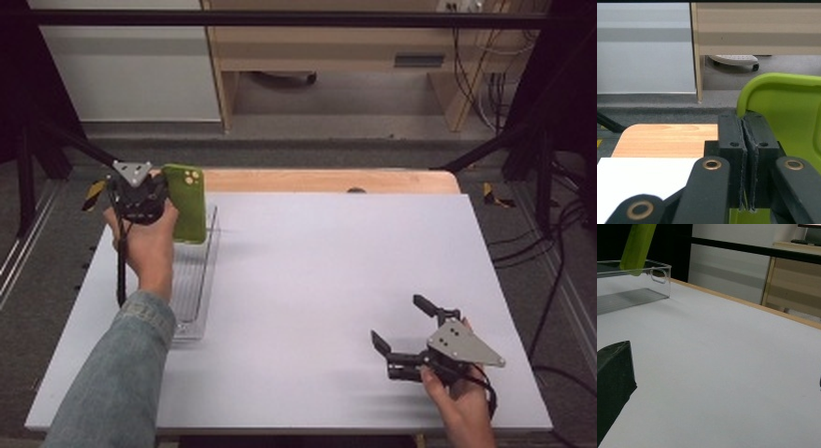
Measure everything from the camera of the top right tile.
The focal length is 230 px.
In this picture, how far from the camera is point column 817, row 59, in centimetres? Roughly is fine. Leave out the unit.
202
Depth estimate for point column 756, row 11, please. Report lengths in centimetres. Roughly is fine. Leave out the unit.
120
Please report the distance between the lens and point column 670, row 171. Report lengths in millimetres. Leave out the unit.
300
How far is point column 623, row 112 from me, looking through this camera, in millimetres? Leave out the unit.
1470
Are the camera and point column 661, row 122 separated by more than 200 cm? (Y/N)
N
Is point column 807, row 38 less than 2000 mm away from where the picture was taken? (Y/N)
Y
